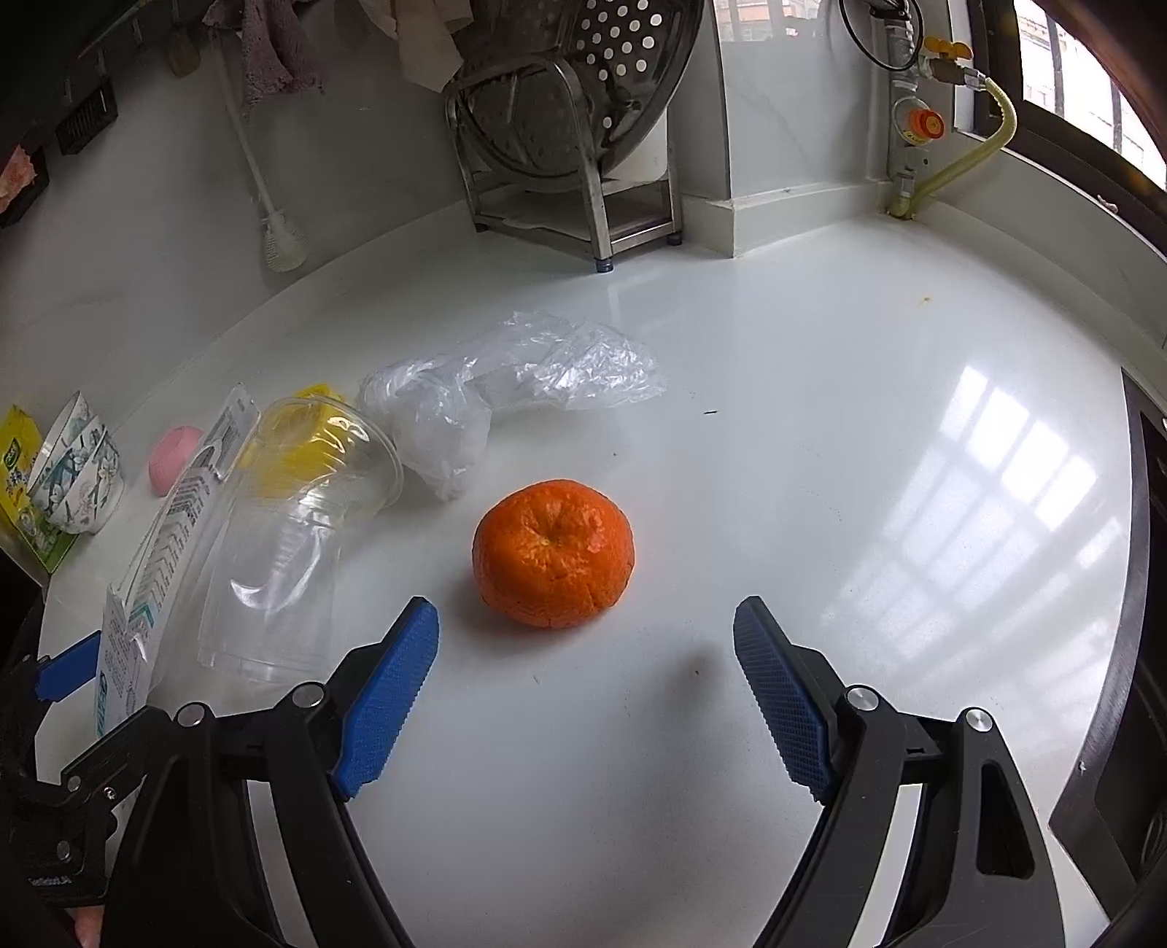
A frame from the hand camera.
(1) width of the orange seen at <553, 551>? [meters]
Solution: 0.046 meters
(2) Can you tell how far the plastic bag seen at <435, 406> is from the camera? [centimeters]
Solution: 15.0 centimeters
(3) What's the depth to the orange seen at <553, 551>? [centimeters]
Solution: 11.8 centimeters
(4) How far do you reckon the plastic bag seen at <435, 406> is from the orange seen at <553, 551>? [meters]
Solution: 0.071 meters
